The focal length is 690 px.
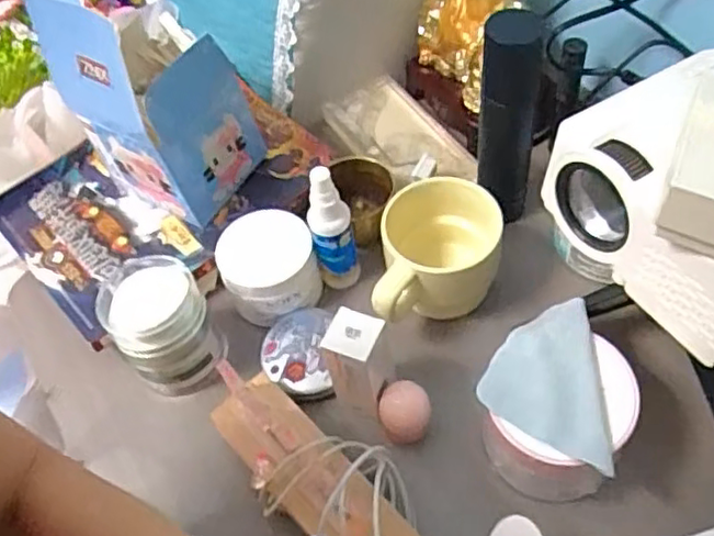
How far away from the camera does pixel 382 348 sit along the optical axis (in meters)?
0.518

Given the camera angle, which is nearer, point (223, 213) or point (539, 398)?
point (539, 398)

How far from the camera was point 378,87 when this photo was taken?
659 millimetres

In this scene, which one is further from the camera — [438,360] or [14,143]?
[14,143]

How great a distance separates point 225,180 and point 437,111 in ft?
0.689

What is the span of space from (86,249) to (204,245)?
92 mm

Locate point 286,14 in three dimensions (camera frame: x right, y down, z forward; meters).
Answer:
(-0.057, -0.210, 0.575)

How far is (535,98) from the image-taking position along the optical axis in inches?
20.94

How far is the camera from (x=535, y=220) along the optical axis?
1.850ft

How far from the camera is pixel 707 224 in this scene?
30.9 cm

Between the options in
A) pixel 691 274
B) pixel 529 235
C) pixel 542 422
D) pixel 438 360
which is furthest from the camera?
pixel 529 235

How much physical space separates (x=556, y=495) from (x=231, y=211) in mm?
315

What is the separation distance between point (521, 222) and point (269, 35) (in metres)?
0.268

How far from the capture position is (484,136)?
57.9 centimetres

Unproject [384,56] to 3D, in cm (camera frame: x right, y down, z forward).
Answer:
(2.7, -19.8, 64.1)

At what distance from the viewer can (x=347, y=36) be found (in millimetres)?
615

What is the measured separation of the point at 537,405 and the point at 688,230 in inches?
5.57

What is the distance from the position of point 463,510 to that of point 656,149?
0.258 m

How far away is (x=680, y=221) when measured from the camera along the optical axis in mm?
316

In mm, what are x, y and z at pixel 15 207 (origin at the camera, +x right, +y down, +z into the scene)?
(-271, -50, 584)

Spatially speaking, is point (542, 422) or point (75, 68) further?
point (75, 68)

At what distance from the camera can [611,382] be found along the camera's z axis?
0.404 m

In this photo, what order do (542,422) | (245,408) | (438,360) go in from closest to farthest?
(542,422), (245,408), (438,360)
